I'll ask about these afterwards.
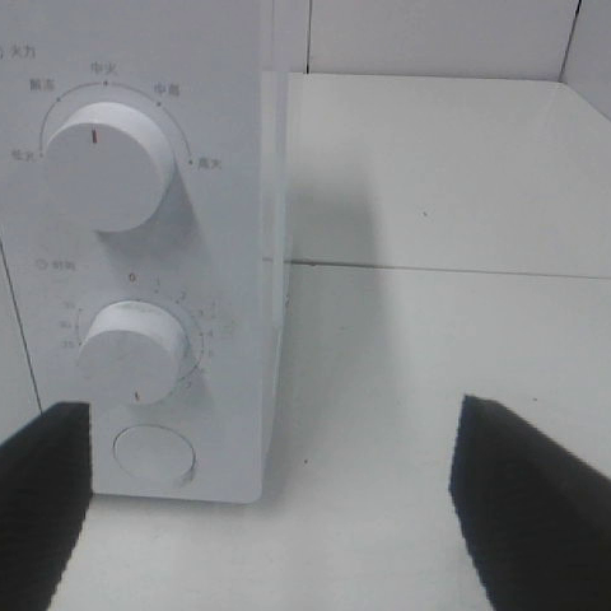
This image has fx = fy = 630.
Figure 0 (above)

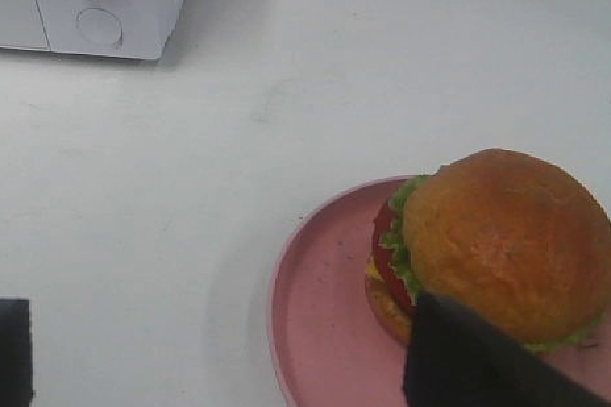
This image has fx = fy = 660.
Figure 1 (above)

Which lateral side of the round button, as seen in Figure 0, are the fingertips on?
right
